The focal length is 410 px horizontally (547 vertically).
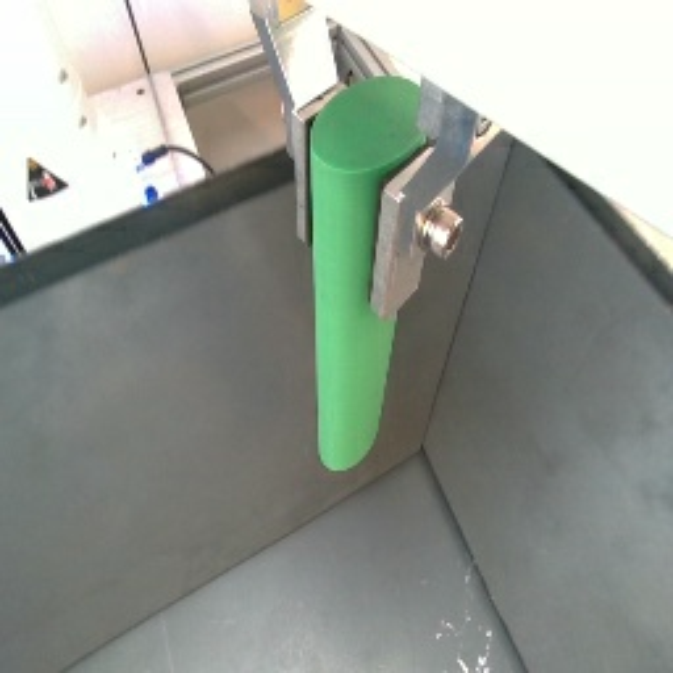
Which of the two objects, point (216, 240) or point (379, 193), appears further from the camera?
point (216, 240)

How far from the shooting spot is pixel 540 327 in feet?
1.074

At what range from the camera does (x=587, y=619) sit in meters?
0.289

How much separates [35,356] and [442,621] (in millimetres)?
340

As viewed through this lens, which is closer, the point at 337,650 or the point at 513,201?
the point at 337,650

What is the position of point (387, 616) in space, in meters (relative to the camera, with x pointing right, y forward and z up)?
(0.049, 0.337, -0.171)

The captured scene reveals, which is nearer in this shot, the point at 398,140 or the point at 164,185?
the point at 398,140

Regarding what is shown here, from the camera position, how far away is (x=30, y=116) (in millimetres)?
348

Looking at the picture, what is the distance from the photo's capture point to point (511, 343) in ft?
1.118

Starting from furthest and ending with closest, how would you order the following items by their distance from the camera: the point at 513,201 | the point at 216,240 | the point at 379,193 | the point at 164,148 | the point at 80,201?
the point at 164,148
the point at 80,201
the point at 513,201
the point at 216,240
the point at 379,193

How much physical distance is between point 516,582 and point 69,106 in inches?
19.37

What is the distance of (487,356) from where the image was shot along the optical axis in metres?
0.353

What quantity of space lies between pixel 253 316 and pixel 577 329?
246mm

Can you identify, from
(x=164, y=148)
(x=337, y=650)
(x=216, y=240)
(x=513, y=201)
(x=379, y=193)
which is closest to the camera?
(x=379, y=193)

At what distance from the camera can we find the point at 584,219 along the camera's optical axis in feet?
1.030

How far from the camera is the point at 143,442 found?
0.307m

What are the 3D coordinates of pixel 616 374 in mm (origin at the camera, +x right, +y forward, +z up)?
(206, 291, -19)

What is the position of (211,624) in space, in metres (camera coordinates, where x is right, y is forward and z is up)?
(-0.096, 0.336, -0.176)

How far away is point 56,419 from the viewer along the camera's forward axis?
0.939 feet

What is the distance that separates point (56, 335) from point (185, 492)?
126 mm

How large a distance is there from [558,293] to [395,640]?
24.5 centimetres

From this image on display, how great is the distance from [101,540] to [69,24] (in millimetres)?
635

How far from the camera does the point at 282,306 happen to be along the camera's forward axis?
322 mm
